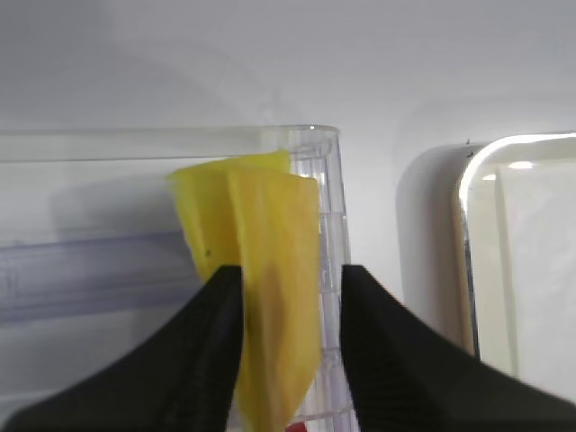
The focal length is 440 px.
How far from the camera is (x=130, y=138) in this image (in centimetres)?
21.0

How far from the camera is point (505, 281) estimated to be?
22.6 centimetres

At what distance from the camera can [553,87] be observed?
0.761 ft

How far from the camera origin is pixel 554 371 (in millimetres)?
227

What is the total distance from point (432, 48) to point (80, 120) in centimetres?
17.6

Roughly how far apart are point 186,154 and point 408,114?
112mm

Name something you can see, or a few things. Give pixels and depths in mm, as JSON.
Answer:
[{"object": "cheese", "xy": [262, 271], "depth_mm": 130}]

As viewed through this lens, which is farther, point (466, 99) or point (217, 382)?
point (466, 99)

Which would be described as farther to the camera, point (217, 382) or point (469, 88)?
point (469, 88)

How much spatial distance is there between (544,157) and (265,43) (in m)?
0.154

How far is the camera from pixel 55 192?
20.6cm

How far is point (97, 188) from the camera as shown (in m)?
0.208

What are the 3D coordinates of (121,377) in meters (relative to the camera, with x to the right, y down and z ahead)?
(-0.025, 0.027, 0.067)

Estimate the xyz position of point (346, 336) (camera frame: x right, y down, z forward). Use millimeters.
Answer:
(14, 35, 109)

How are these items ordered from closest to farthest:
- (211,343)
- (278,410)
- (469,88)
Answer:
(211,343) < (278,410) < (469,88)

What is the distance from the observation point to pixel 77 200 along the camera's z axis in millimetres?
207

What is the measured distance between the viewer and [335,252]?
0.718 ft
